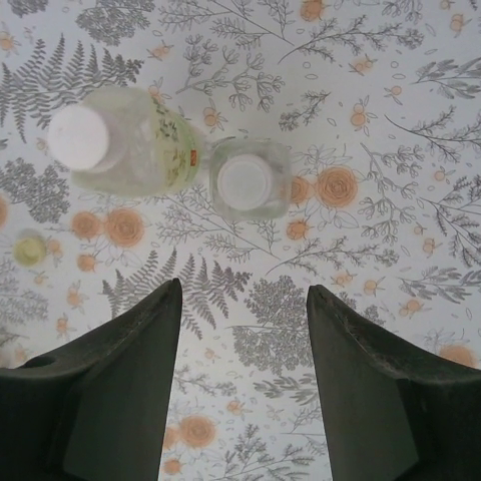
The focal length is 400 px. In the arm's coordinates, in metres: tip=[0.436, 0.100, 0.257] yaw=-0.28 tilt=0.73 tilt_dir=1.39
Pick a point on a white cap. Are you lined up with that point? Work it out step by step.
White cap: pixel (245, 179)
Spot straight below the gripper: (267, 222)
Offset right in the picture ≈ -0.008 m
Offset up in the picture ≈ 0.041 m
Picture right, in the arm's axes = (cos(yaw), sin(yaw)) = (cos(-0.28), sin(-0.28)) = (0.961, -0.276)
Picture up, in the arm's axes = (-sin(yaw), cos(yaw)) = (0.276, 0.961)
Move = offset right × picture right + offset up × picture up = -0.008 × (0.961, -0.276) + 0.041 × (0.276, 0.961) = (0.004, 0.042) m
New position = tip + move = (0.436, 0.100) + (0.004, 0.042) = (0.440, 0.142) m
Distance to move = √(0.004² + 0.042²) = 0.042 m
Lined up (within 0.02 m)? 0.042 ≥ 0.02, so no
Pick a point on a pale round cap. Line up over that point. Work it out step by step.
Pale round cap: pixel (78, 129)
Spot straight below the gripper: (267, 222)
Offset right in the picture ≈ -0.076 m
Offset up in the picture ≈ 0.063 m
Picture right, in the arm's axes = (cos(yaw), sin(yaw)) = (cos(-0.28), sin(-0.28)) = (0.961, -0.276)
Picture up, in the arm's axes = (-sin(yaw), cos(yaw)) = (0.276, 0.961)
Move = offset right × picture right + offset up × picture up = -0.076 × (0.961, -0.276) + 0.063 × (0.276, 0.961) = (-0.056, 0.082) m
New position = tip + move = (0.436, 0.100) + (-0.056, 0.082) = (0.380, 0.182) m
Distance to move = √((-0.056)² + 0.082²) = 0.099 m
Already lined up (within 0.02 m)? 0.099 ≥ 0.02, so no
